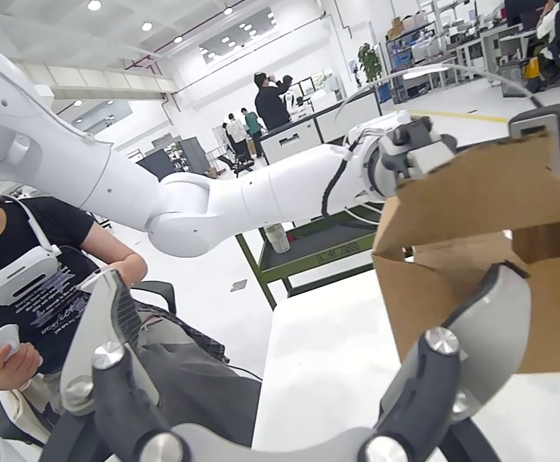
farther from lens, the point at 188,191 or the point at 77,457 ... The point at 188,191
farther from lens, the point at 416,289 or the point at 407,91 ... The point at 407,91
farther from lens, the point at 77,247 or the point at 380,247 ... The point at 77,247
sensor-to-point at 153,343 distance ... 0.742 meters
